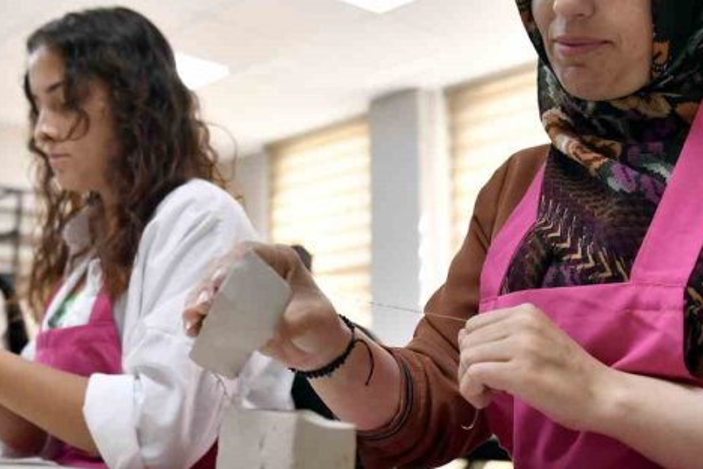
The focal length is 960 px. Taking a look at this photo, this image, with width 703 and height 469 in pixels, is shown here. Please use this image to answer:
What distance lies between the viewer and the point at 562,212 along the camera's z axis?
92 cm

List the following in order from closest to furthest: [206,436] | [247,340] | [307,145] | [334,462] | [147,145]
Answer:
[334,462], [247,340], [206,436], [147,145], [307,145]

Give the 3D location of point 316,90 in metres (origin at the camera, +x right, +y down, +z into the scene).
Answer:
(-0.19, -0.78, 5.14)

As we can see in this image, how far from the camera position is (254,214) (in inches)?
250

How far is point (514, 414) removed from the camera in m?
0.91

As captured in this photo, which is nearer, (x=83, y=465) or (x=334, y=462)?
(x=334, y=462)

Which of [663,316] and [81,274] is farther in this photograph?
[81,274]

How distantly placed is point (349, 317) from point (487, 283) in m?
0.15

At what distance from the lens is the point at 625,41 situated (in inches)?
35.5

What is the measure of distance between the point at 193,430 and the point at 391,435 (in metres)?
0.31

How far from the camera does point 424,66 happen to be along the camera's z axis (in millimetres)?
4792

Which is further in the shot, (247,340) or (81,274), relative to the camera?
(81,274)

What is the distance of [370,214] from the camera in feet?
17.8

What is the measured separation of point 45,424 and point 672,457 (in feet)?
2.59

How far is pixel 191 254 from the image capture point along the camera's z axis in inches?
49.4

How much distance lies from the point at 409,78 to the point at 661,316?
4274 millimetres

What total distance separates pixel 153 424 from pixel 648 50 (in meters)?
0.70

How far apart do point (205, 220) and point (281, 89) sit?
3.89 metres

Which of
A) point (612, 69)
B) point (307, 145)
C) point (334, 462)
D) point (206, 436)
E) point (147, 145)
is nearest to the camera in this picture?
point (334, 462)

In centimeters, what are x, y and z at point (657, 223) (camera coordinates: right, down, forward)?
(26, -1, 83)

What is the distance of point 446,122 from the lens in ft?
17.1

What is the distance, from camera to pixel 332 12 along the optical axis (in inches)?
161

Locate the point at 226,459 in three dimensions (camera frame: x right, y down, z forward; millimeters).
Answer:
(-92, 163, 703)
